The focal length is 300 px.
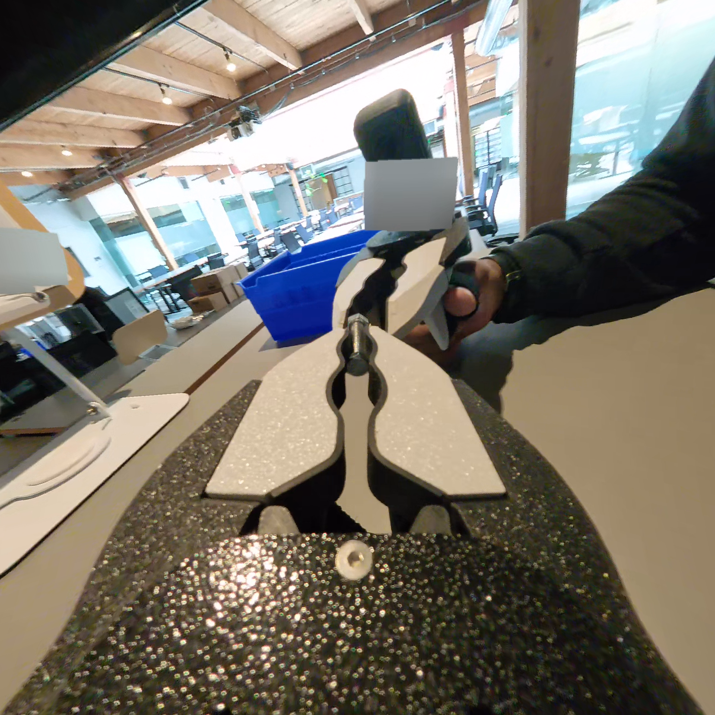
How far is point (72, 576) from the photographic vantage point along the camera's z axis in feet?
0.667

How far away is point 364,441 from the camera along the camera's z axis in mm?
239

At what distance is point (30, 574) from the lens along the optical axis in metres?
0.213

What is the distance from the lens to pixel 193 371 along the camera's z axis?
458 mm

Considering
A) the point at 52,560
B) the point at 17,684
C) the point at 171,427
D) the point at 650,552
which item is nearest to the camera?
the point at 650,552

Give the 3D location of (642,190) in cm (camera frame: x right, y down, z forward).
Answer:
(26.3, -15.3, 27.6)

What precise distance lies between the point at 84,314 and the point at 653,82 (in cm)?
546.7

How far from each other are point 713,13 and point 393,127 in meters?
3.609

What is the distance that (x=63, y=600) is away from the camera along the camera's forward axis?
0.190 m

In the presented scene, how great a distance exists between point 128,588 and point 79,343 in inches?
106.11

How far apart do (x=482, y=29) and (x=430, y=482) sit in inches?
237.75

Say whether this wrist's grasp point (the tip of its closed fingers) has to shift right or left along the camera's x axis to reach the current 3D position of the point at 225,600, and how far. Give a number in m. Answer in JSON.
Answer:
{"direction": "left", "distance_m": 0.020}

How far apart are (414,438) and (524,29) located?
1.873 meters

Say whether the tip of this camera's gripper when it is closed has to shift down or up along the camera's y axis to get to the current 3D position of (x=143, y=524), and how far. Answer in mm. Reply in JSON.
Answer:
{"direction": "down", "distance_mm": 42}

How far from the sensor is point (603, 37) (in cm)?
291.9

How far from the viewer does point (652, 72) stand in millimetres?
2503

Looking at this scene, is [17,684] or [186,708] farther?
[17,684]

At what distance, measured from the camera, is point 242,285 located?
1.418 ft

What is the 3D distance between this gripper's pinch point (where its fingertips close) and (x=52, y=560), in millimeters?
282

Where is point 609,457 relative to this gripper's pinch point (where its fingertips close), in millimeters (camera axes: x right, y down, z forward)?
(148, 69, 32)

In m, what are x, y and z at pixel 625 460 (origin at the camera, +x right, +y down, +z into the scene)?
(0.154, 0.059, 0.172)

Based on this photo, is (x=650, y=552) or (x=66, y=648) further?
(x=650, y=552)

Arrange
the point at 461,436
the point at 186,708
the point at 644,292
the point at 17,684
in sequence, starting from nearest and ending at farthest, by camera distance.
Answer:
the point at 186,708 → the point at 461,436 → the point at 17,684 → the point at 644,292

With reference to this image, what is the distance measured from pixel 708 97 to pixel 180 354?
707mm

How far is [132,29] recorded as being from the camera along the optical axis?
6.230ft

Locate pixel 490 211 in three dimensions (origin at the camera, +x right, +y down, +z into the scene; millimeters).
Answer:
(1662, -1830, 3756)

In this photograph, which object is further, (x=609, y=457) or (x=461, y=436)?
(x=609, y=457)
